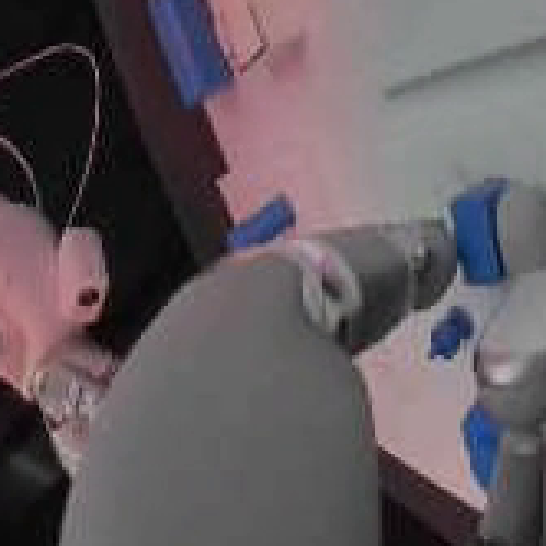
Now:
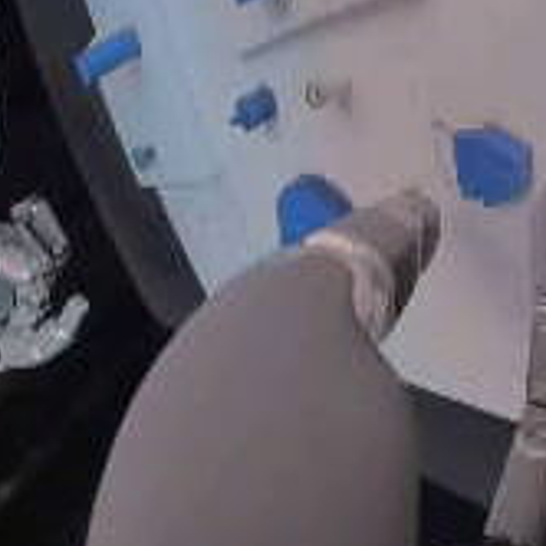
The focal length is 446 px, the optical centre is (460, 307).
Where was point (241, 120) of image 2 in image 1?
[439, 351]
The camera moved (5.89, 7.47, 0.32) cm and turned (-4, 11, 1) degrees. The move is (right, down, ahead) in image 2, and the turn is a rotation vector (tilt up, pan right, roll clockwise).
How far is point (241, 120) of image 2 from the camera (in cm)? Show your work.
In image 1: (439, 351)
Lens distortion: too large to triangulate
Depth by eye ~ 18.7 cm
